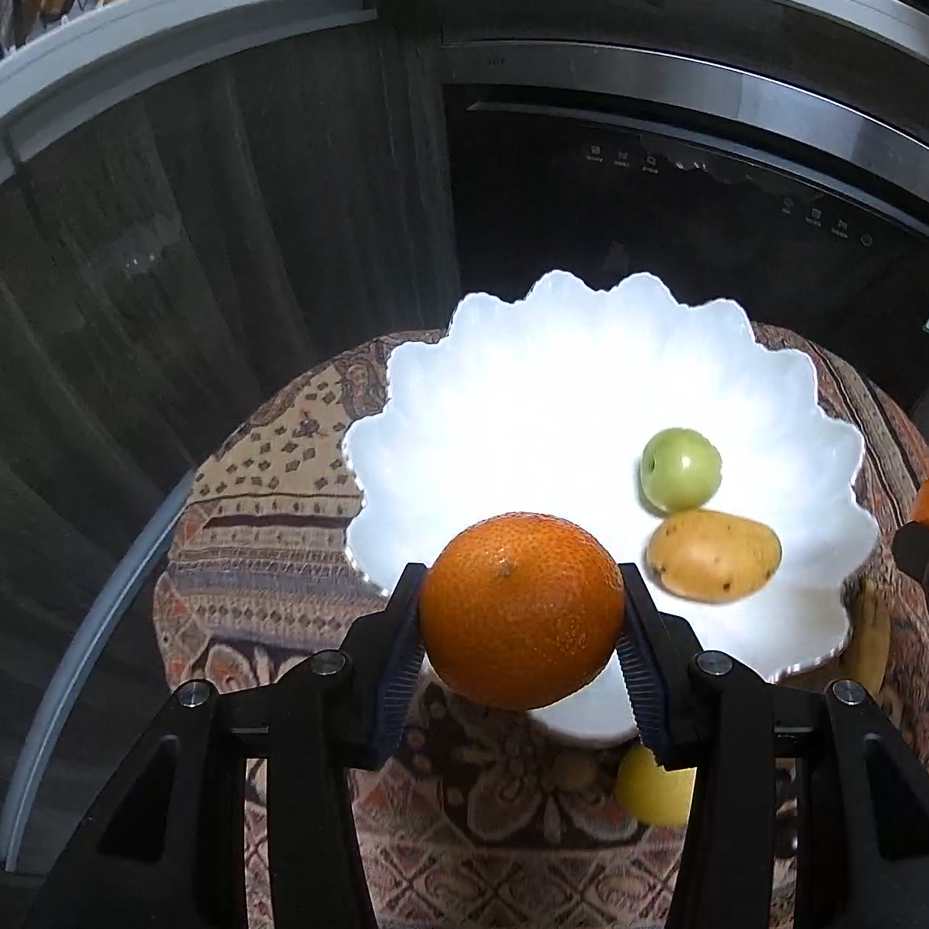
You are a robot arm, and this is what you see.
**Viewing this image upside down (turned, not mirrored), which side of the orange located at (523, 599) is the green round fruit located at (679, 465) on, right or left? Format: JSON**
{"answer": "left"}

**If both were identical tools, which would look larger to this wrist camera, the green round fruit located at (679, 465) or the orange located at (523, 599)? Format: JSON**
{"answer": "the orange"}

**If a lamp at the camera lit two equally pale objects, which would get more light, the orange located at (523, 599) or the green round fruit located at (679, 465)? Format: JSON**
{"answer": "the orange"}

**If the picture were reflected across its vertical centre line, is the green round fruit located at (679, 465) then to the right or left of the orange located at (523, 599)? Format: JSON**
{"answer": "left"}

